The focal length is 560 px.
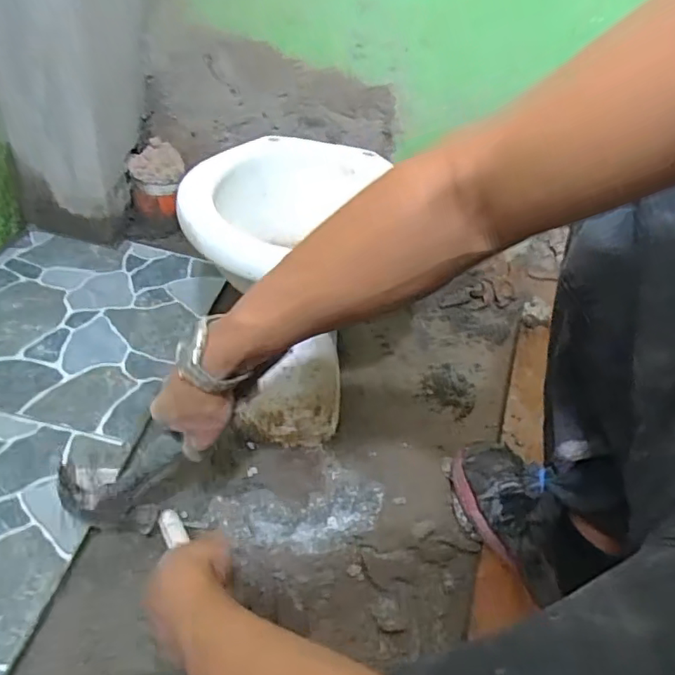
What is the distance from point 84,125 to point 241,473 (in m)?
0.624

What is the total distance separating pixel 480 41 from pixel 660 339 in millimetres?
614

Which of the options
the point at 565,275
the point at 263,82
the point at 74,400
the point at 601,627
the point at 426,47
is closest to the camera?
the point at 601,627

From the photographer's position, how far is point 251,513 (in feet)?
2.116

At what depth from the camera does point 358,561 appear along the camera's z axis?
62.9cm

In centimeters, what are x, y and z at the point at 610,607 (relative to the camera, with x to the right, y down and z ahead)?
(15.9, 15.8, 32.9)

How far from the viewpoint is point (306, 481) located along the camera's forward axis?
66.0cm

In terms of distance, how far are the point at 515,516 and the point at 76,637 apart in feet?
1.494

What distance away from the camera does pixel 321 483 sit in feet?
2.185

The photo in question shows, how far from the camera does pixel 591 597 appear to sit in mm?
339

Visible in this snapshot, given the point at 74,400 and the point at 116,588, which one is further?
the point at 74,400

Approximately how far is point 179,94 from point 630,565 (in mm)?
920

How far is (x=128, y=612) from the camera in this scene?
0.558 metres

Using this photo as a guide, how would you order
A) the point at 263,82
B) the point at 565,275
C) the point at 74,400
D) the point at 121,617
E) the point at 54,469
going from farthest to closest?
the point at 263,82, the point at 74,400, the point at 54,469, the point at 121,617, the point at 565,275

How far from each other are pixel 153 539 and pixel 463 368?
0.518 m

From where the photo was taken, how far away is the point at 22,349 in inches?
29.99

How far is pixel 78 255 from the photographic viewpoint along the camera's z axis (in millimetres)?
908

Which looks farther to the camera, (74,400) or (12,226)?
(12,226)

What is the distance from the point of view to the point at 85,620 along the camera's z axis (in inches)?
21.39

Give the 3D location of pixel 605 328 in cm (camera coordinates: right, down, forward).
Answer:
(21.7, -0.8, 45.2)

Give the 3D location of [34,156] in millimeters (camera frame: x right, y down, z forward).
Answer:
(-466, -279, 859)

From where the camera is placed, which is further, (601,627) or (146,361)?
(146,361)

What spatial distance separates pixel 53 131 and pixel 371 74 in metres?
0.501
